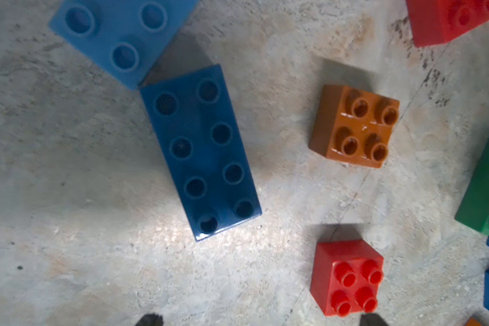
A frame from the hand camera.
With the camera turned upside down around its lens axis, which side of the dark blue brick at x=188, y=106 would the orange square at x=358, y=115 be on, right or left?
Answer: Left
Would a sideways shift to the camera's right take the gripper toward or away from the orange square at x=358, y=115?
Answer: Toward
